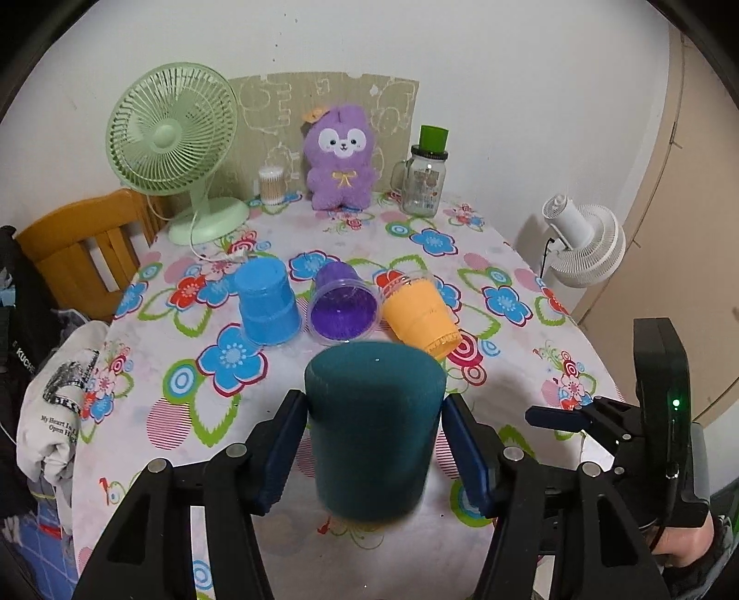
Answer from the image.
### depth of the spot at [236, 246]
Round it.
The spot at [236, 246] sits about 0.43 m away.

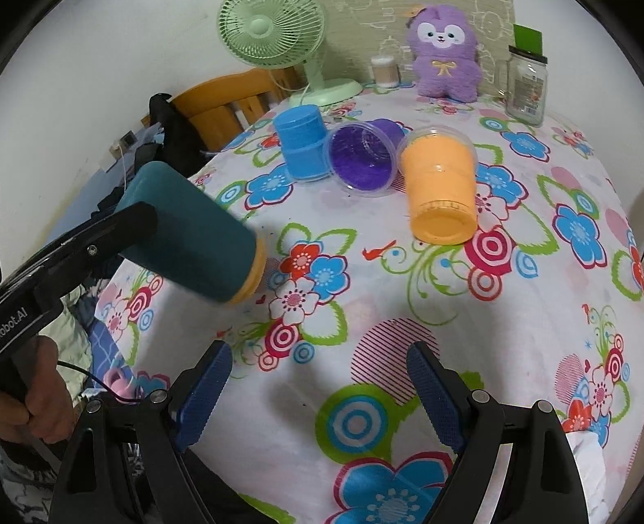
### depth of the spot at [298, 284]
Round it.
The spot at [298, 284] sits about 0.21 m away.

